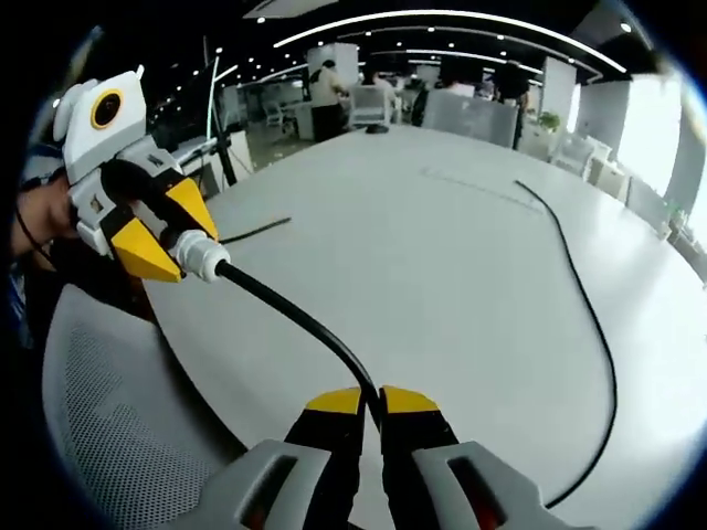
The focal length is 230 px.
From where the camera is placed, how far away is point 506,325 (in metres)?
0.22

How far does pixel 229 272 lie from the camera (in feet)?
0.30

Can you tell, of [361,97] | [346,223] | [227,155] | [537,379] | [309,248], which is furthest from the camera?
[361,97]

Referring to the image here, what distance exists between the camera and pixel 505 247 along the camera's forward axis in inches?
12.04

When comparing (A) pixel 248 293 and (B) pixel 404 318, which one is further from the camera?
(A) pixel 248 293

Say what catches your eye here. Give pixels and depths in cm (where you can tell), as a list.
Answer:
- gland (200, 257): 8.8 cm
- cable (299, 320)

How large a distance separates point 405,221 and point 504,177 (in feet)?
1.31

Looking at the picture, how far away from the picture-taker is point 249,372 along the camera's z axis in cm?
19.8

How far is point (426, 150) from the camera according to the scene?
658 mm

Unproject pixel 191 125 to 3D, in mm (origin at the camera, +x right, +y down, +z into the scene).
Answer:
(-506, -439, 438)

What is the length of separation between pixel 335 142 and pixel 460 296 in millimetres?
753

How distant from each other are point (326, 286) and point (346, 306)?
0.127ft

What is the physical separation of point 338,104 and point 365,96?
2.751ft

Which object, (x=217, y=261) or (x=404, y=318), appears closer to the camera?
(x=217, y=261)

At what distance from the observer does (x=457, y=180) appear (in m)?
0.48

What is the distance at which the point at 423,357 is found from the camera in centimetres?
20.4

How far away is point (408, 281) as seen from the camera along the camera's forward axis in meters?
0.27

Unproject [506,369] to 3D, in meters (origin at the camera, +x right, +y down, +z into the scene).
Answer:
(0.138, 0.092, 0.182)
